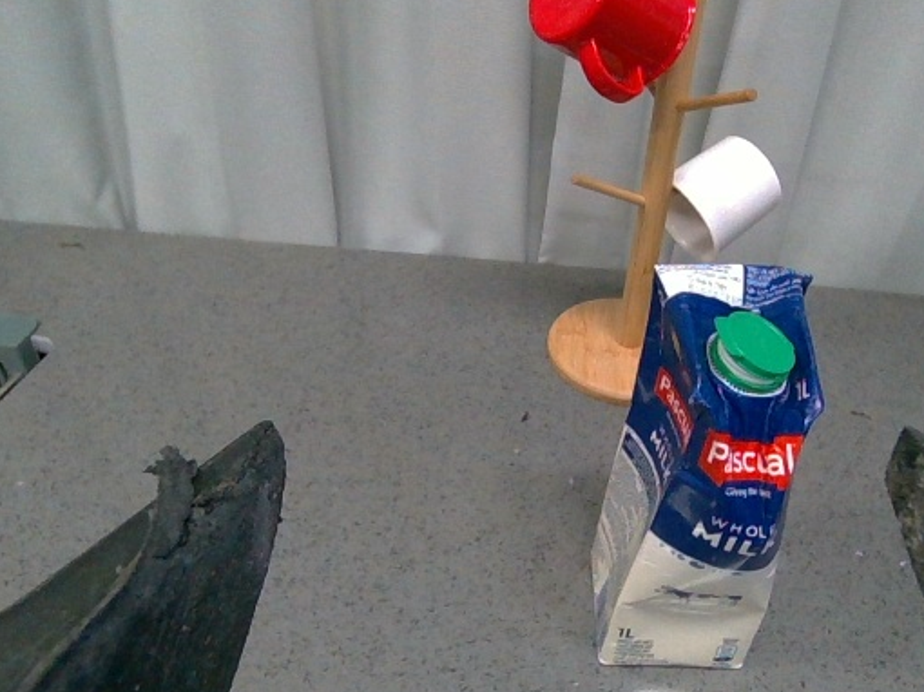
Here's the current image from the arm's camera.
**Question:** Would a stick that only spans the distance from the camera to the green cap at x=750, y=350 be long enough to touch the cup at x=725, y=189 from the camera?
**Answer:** no

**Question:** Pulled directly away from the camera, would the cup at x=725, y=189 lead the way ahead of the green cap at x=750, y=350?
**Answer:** yes

